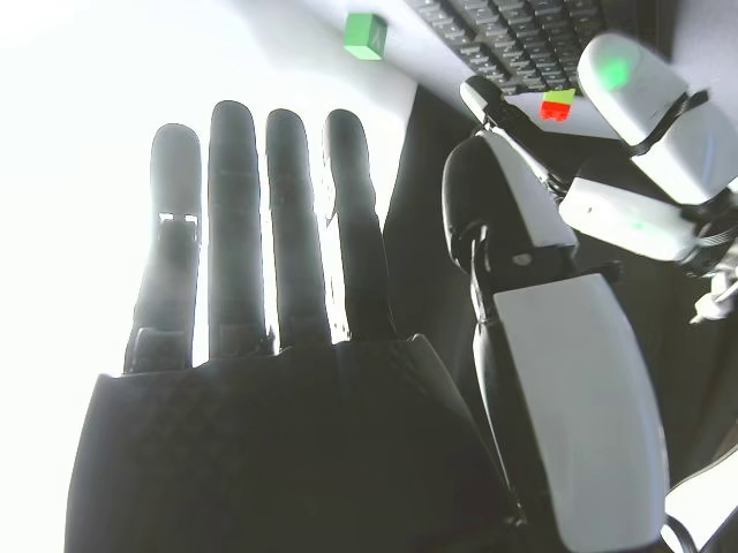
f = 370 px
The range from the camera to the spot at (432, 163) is 61 cm.
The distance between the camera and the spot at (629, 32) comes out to 23 cm.
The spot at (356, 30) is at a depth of 35 cm.
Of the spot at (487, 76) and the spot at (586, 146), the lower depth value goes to the spot at (487, 76).
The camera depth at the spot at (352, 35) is 35 cm.
